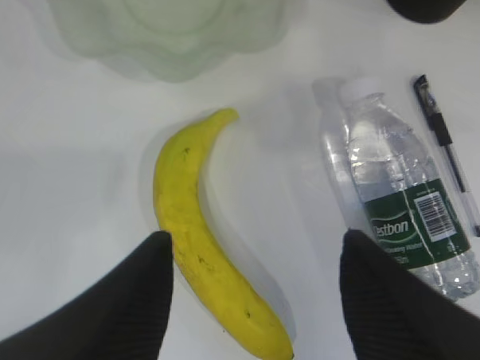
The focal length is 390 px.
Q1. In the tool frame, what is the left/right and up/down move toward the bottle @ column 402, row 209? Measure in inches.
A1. right 4.1 inches, down 2.4 inches

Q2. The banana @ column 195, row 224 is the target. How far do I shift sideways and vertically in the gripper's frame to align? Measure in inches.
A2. left 1.6 inches, down 2.8 inches

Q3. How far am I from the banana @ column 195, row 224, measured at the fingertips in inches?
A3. 6.4 inches

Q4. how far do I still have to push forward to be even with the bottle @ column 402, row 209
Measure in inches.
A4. 5.7 inches

